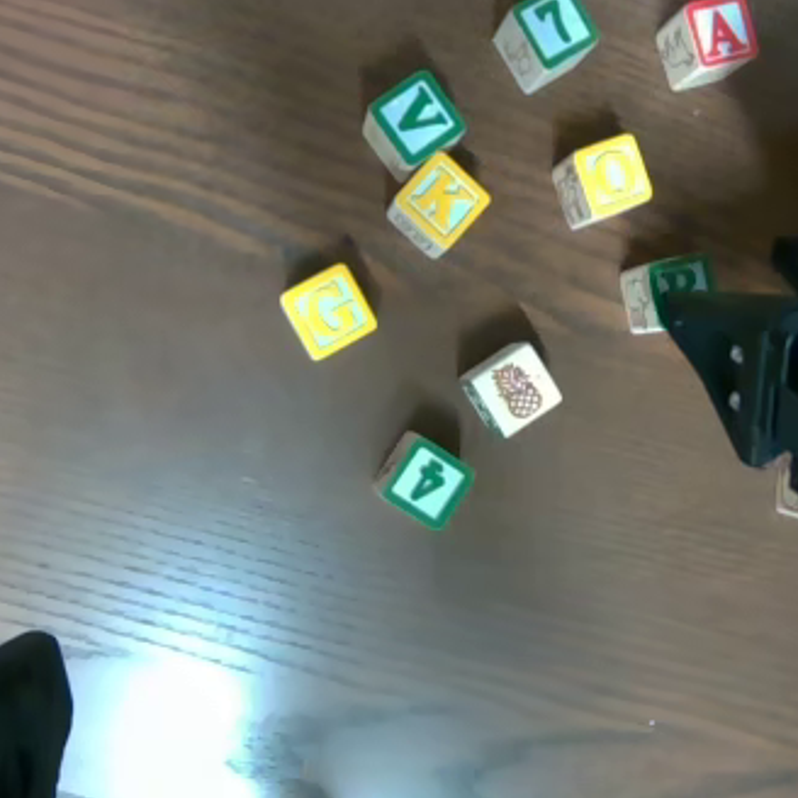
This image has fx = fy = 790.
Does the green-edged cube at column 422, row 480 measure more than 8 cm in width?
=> no
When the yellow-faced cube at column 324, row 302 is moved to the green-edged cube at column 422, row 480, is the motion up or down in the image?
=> down
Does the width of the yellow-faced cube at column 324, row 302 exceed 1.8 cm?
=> yes
